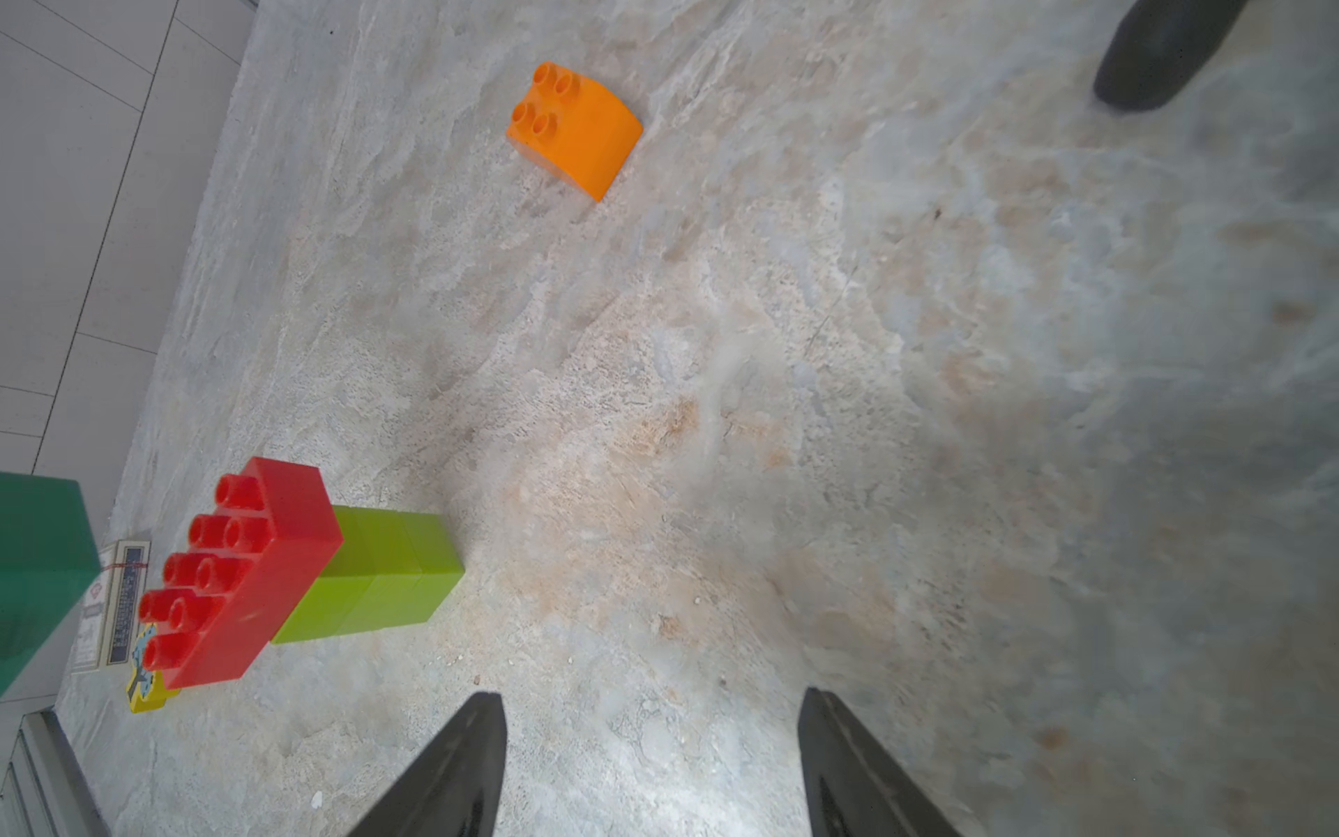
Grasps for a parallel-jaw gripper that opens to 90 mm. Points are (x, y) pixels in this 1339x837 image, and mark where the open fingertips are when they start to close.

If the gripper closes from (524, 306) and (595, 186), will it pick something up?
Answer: No

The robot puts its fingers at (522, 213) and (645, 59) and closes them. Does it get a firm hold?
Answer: Yes

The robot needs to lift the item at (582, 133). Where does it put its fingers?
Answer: [[543, 198], [614, 77]]

